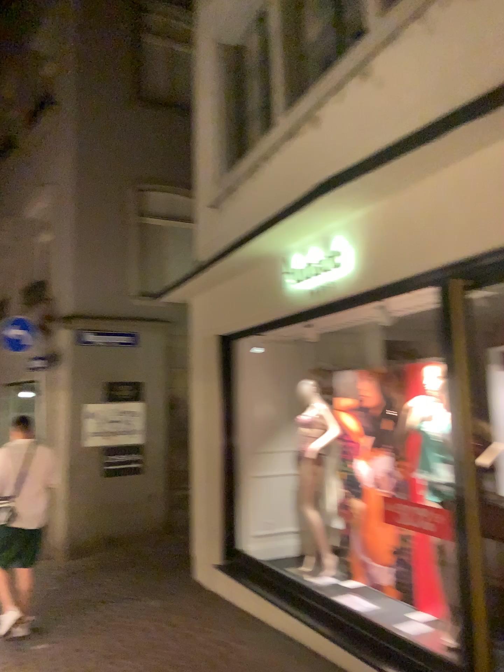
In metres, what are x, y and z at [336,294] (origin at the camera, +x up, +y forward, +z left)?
(0.23, 3.74, -0.57)

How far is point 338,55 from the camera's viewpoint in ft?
13.6

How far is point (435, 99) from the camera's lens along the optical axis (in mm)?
2861

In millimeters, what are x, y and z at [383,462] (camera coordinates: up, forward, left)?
(-1041, 4367, -1034)

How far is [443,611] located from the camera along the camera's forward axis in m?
3.40

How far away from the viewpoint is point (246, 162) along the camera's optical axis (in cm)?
499

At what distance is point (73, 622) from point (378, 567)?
261 centimetres

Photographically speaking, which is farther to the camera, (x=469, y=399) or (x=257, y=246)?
(x=257, y=246)

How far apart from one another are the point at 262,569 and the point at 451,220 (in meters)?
3.35

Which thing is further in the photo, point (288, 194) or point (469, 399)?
point (288, 194)

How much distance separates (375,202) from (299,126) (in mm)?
1228

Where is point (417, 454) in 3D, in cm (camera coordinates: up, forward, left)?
(-81, 362, -108)

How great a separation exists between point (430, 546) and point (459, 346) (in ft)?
5.51

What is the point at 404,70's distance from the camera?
3.10 meters

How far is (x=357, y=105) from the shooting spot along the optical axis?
11.4 ft

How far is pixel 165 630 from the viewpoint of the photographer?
4418mm

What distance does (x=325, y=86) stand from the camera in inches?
150

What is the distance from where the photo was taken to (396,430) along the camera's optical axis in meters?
4.12

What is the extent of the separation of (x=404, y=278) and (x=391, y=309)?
36 cm

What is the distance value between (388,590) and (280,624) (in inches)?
35.8
